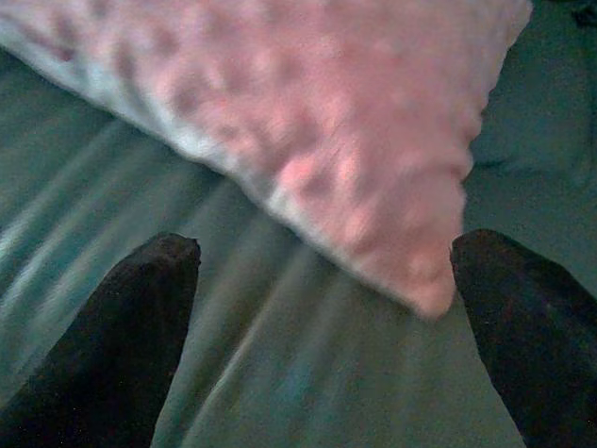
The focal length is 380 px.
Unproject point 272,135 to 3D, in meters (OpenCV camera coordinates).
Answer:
(-0.009, -0.031, 0.130)

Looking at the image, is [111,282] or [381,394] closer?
[111,282]

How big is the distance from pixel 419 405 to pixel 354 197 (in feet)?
0.234

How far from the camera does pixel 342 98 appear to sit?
0.130 metres

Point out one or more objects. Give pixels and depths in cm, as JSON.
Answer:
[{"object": "pink pillow", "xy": [309, 122], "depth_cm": 12.9}]

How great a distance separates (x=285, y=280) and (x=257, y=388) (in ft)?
0.122

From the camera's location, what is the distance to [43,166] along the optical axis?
145 millimetres

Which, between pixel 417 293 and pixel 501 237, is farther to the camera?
pixel 417 293

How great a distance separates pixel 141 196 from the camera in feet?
0.478

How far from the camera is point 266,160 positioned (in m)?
0.133

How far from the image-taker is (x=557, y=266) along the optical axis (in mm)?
72

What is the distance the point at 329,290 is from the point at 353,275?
0.010 m

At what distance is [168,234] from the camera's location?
3.65 inches

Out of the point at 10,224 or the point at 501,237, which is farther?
the point at 10,224

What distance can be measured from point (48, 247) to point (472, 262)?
0.448ft

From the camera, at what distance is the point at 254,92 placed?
132 mm

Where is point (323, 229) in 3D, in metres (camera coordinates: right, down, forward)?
(0.009, 0.002, 0.135)

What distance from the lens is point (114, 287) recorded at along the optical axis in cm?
6.9
